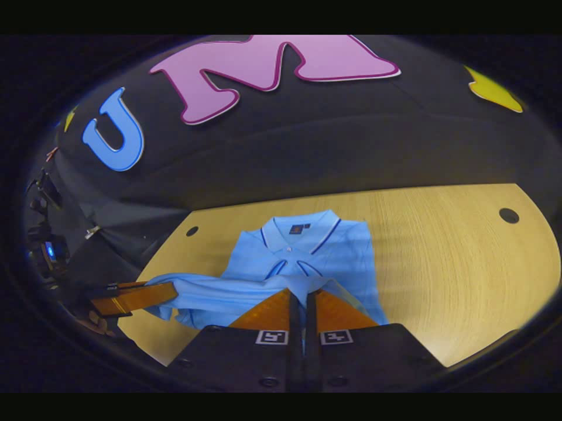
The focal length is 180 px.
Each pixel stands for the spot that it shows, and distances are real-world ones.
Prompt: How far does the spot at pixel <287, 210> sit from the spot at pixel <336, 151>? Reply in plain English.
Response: That's roughly 22.1 centimeters.

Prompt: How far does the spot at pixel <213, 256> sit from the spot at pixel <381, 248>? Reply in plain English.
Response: That's roughly 40.9 centimeters.

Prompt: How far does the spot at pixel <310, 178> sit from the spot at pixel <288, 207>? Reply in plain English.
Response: That's roughly 11.6 centimeters.

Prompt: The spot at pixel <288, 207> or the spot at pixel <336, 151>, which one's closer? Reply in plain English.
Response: It's the spot at pixel <336, 151>.

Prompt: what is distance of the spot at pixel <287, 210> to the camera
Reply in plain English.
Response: Roughly 47.1 centimeters from the viewpoint.

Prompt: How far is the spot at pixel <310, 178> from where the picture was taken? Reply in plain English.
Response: 40.5 centimeters or so.

